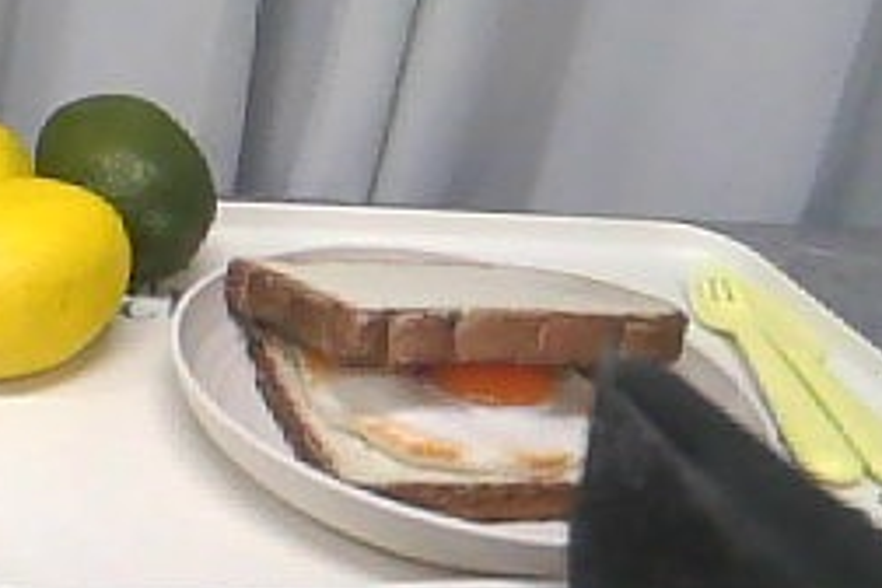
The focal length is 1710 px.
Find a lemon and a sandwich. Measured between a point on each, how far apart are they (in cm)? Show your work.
Lemon: pixel (15, 274), depth ≈ 54.6 cm
Sandwich: pixel (421, 379), depth ≈ 54.6 cm
Difference across the image ≈ 13.3 cm
Depth difference = 54.6 − 54.6 = 0.0 cm
Straight-line distance = √(difference across the image² + depth difference²) = √(13.3² + 0.0²) = 13.3 cm
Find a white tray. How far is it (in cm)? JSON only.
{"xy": [85, 505], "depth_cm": 50.8}
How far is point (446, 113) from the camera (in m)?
0.779
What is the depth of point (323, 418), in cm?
53.3
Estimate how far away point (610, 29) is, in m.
0.833
